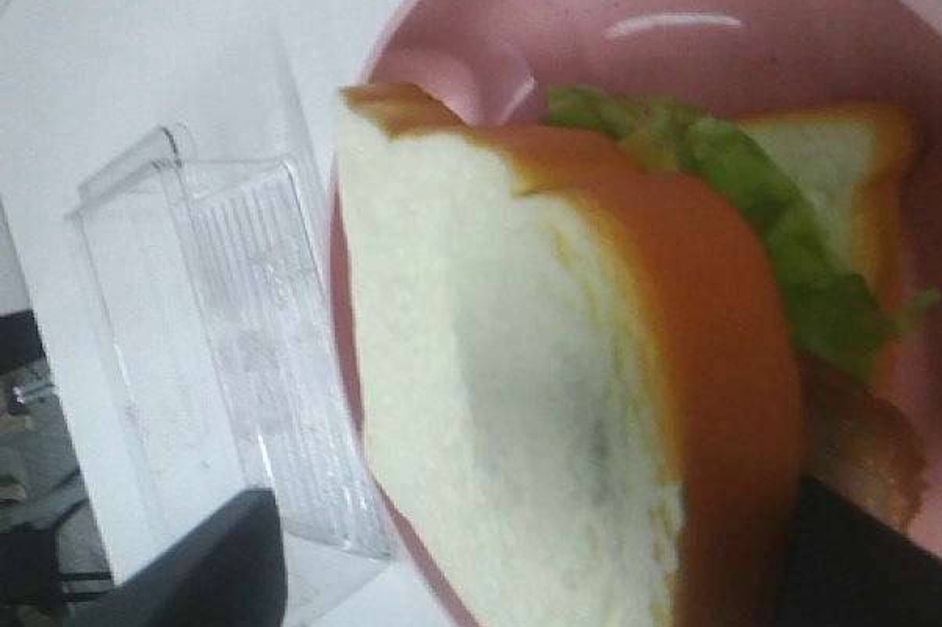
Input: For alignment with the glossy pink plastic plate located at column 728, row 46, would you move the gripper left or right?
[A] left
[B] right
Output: [B] right
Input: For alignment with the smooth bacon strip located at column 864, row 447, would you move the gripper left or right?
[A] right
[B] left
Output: [A] right
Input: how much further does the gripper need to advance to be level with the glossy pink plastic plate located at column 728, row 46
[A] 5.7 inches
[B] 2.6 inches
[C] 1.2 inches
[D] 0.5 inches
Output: [B] 2.6 inches
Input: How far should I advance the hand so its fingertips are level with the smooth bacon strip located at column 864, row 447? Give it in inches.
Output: 0.4 inches
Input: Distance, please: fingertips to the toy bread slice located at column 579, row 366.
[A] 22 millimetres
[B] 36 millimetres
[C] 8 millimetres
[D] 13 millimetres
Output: [B] 36 millimetres
